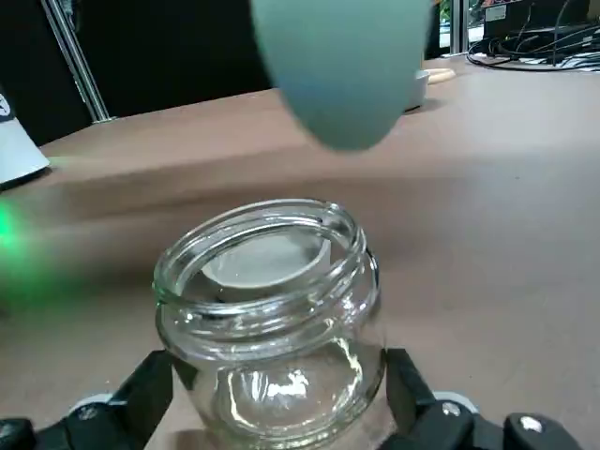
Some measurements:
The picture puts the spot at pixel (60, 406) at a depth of seventeen centimetres.
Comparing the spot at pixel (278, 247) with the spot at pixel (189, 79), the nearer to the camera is the spot at pixel (278, 247).
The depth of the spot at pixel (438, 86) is seventy-one centimetres.
